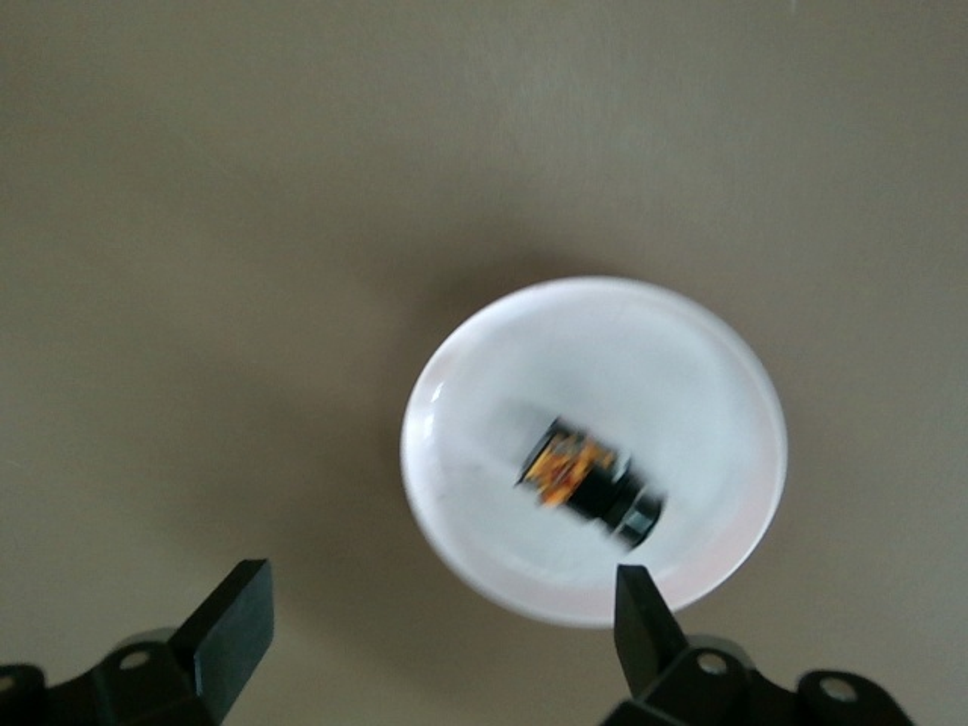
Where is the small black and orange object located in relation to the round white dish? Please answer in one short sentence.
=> The small black and orange object is on the round white dish.
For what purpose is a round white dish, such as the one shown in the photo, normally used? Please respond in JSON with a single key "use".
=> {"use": "holding or serving food"}
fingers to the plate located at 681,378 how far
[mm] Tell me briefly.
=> About 165 millimetres from the plate located at 681,378.
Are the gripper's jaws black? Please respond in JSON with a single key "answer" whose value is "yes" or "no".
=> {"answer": "yes"}
